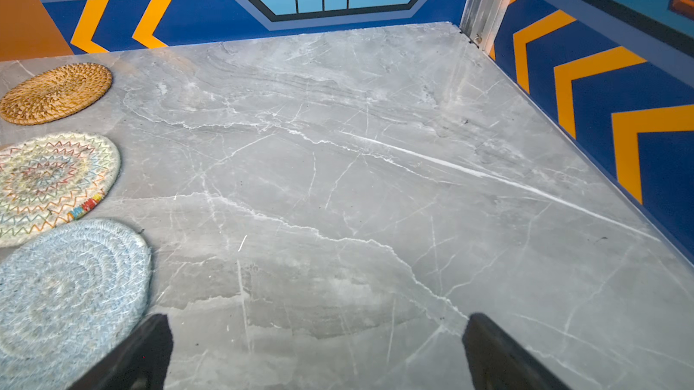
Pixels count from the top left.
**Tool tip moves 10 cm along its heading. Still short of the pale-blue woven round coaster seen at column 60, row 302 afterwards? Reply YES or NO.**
NO.

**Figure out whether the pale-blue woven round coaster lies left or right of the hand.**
left

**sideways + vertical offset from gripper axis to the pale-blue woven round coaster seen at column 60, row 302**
15.5 cm to the left; 6.1 cm down.

